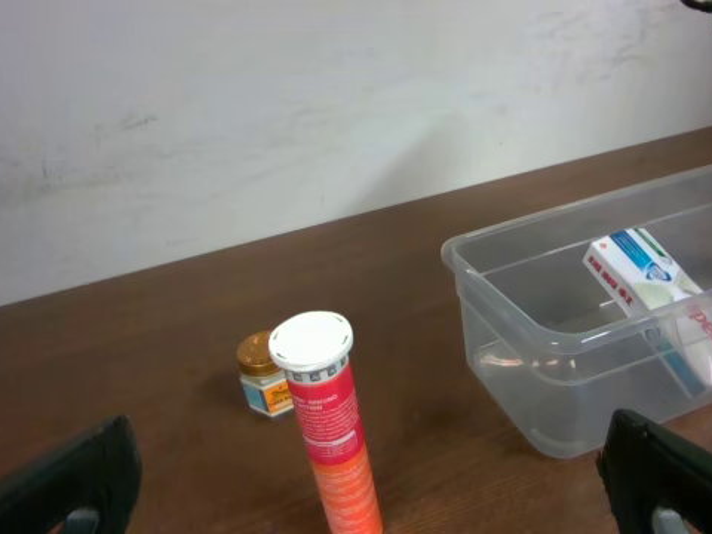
Input: How much jaw opening does the white cap at (x=312, y=338) require? No need to be exact.
Output: 33 millimetres.
Input: What is the true 3D distance from the container at (x=567, y=364) to the white cap at (x=312, y=338)? No need to be exact.
Output: 138 millimetres.
